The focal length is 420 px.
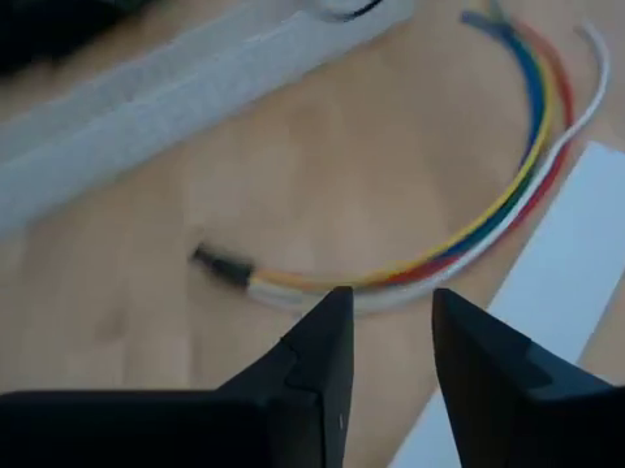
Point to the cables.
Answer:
[516,195]

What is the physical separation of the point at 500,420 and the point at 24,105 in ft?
1.598

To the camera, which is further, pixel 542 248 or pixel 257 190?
pixel 257 190

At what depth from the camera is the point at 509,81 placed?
12.05 inches

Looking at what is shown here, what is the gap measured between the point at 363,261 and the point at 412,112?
128 millimetres

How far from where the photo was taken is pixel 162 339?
10.69 inches

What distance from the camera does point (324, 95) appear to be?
34.2 centimetres

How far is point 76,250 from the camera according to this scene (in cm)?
32.3

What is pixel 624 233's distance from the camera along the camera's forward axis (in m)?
0.230

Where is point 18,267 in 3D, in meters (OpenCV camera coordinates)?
(-0.218, 0.025, 0.328)

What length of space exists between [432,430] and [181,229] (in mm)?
213

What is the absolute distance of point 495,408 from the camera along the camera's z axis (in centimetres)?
6.3

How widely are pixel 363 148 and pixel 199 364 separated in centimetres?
18.3

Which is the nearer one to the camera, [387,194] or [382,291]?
[382,291]

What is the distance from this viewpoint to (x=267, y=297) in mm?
268

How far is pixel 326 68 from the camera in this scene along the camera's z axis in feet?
1.171

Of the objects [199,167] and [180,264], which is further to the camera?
[199,167]

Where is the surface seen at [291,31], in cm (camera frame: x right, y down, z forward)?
(-1.6, -15.5, 32.2)
